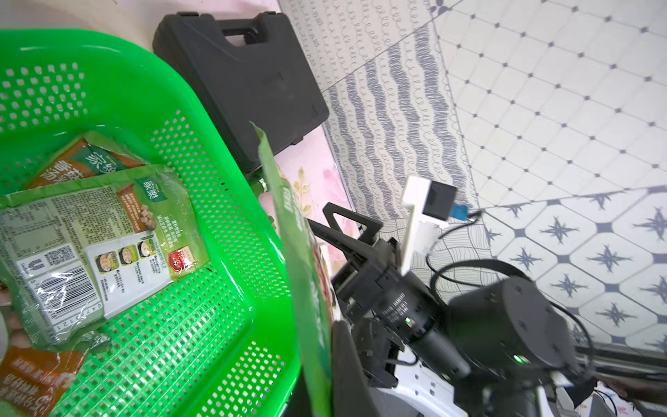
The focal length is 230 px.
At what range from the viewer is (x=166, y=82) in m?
0.222

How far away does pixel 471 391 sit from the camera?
22.4cm

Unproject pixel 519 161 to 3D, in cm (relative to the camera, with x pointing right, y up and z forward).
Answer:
(34.7, 7.1, 42.4)

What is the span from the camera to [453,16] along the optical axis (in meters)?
0.404

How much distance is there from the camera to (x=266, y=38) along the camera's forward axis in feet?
1.235

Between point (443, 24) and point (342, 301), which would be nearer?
point (342, 301)

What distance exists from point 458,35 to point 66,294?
0.603 metres

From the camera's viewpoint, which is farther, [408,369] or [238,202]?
[408,369]

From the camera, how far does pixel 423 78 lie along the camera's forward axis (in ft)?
1.517

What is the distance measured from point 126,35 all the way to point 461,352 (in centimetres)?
48.9

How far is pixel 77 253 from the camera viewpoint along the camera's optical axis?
20.0 centimetres

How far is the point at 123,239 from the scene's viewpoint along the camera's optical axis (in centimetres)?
22.9

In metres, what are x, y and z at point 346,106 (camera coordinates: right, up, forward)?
(0.043, 0.224, 0.579)

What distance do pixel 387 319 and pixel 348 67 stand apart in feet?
1.661

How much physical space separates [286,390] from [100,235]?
0.247 m

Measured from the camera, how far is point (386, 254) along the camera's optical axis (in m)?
0.218

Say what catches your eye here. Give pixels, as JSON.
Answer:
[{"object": "single green packet", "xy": [306, 274]}]

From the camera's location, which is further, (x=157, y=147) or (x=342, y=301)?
(x=157, y=147)
